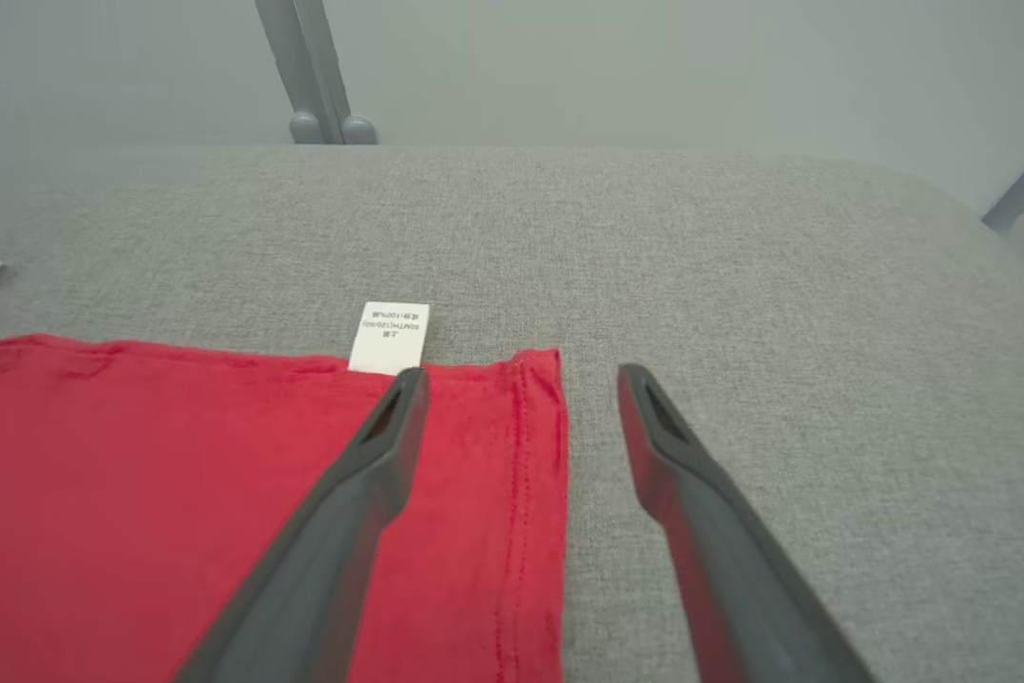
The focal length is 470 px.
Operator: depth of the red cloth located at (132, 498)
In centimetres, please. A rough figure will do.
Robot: approximately 15 cm
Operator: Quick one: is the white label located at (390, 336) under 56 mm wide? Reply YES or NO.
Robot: YES
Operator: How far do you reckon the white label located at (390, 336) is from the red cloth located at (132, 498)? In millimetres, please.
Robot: approximately 101 mm
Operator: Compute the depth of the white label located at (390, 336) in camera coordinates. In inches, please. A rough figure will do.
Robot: approximately 7 in
